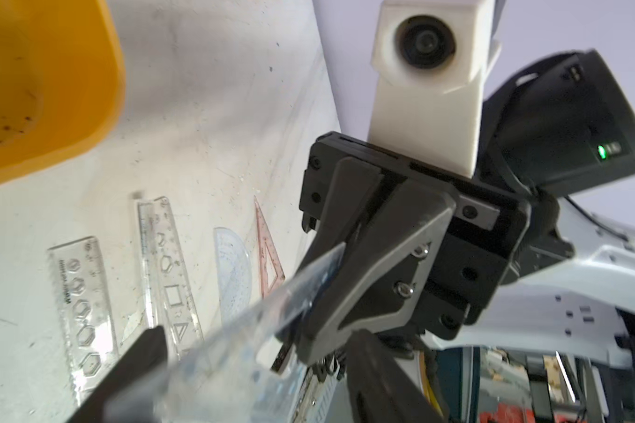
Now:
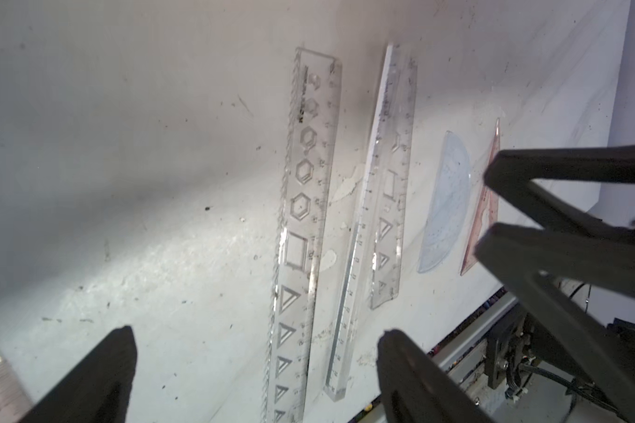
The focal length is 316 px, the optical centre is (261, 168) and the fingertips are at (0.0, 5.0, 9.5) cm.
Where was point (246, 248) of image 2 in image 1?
out of view
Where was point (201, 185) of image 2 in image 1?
out of view
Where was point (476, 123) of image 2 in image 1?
[237, 210]
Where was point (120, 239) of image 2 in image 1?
out of view
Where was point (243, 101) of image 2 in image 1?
[3, 318]
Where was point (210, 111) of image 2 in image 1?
out of view
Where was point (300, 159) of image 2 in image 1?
[79, 329]
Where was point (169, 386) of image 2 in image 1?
out of view
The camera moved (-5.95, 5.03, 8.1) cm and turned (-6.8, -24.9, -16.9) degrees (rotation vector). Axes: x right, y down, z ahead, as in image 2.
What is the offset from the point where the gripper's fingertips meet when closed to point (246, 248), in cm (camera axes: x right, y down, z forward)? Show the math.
Same point in image 1: out of view, so can't triangulate
Depth ≈ 15.6 cm
Right of the camera ≈ -0.8 cm
Down from the camera ≈ 3.7 cm
From the fingertips = (right, down, depth) − fingertips = (-0.8, 3.7, 15.6) − (0.0, 5.0, 9.5) = (-0.8, -1.3, 6.1) cm
Between the fingers? no
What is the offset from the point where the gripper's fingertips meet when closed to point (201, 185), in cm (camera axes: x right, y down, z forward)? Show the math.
Same point in image 1: out of view, so can't triangulate
Depth ≈ 13.9 cm
Right of the camera = (x − centre x) × depth ÷ focal length = (201 − 261) × 13.9 ÷ 316 = -2.6 cm
Down from the camera = (y − centre y) × depth ÷ focal length = (185 − 168) × 13.9 ÷ 316 = 0.7 cm
From the fingertips = (right, down, depth) − fingertips = (-2.6, 0.7, 13.9) − (0.0, 5.0, 9.5) = (-2.6, -4.3, 4.4) cm
Between the fingers? no
